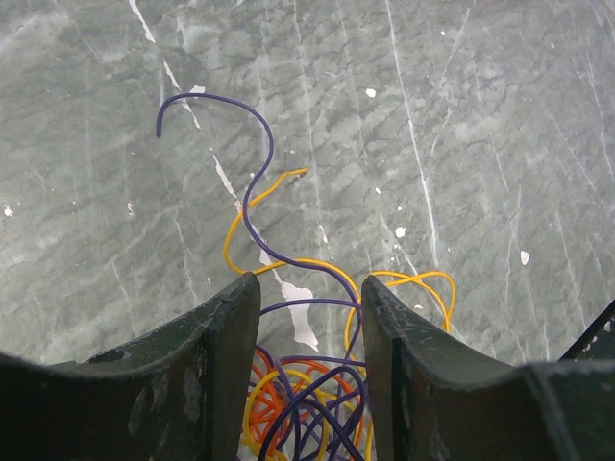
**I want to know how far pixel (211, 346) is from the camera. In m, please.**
About 0.092 m from the camera.

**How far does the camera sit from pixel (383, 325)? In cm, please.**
About 9.9 cm from the camera.

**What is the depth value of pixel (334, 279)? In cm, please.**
Approximately 23.0 cm.

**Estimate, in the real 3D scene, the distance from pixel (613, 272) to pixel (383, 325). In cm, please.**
Straight line: 32.5 cm.

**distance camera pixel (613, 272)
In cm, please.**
Depth: 32.6 cm.

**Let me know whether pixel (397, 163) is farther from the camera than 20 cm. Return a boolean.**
True

